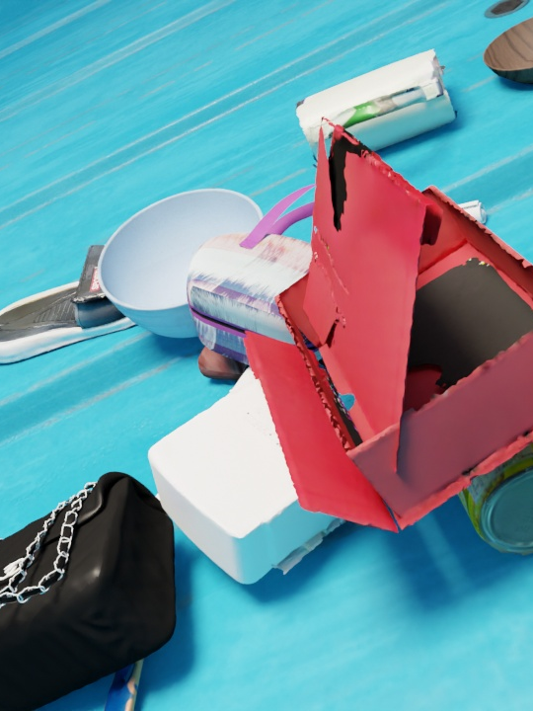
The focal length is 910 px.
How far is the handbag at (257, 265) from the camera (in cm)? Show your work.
Edge pixels: (283, 198), (245, 365)
Actual size ≈ 13.1 cm
Apparent size = √((283 − 245)² + (365 − 198)²) = 171 px
Distance = focal length × actual size ÷ apparent size = 910 × 13.1 ÷ 171 = 69.7 cm
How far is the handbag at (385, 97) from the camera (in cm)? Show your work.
Edge pixels: (304, 135), (443, 82)
Actual size ≈ 14.4 cm
Apparent size = √((443 − 304)² + (135 − 82)²) = 149 px
Distance = focal length × actual size ÷ apparent size = 910 × 14.4 ÷ 149 = 87.9 cm
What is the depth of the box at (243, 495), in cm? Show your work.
Edge pixels: (183, 425), (293, 567)
Actual size ≈ 11.2 cm
Apparent size = √((293 − 183)² + (567 − 425)²) = 180 px
Distance = focal length × actual size ÷ apparent size = 910 × 11.2 ÷ 180 = 56.6 cm
